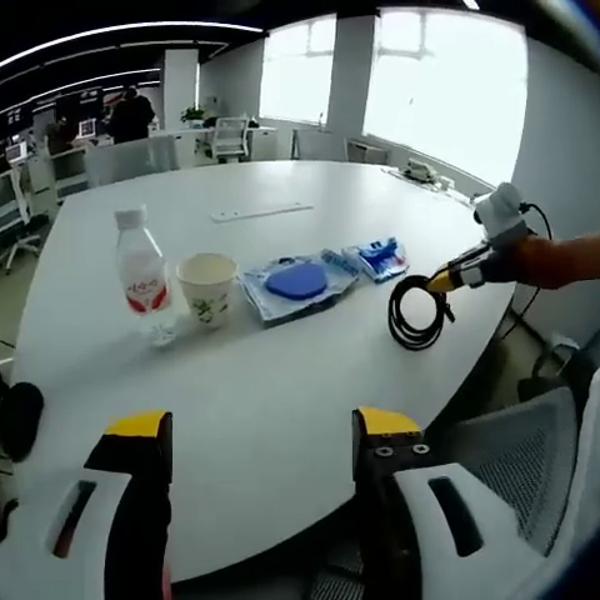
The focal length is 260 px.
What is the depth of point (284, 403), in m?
0.267
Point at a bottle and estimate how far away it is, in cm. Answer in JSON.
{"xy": [139, 256], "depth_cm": 23.5}
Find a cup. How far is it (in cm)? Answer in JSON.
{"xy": [206, 274], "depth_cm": 33.9}
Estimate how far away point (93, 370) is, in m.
0.270
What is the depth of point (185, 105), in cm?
441.0
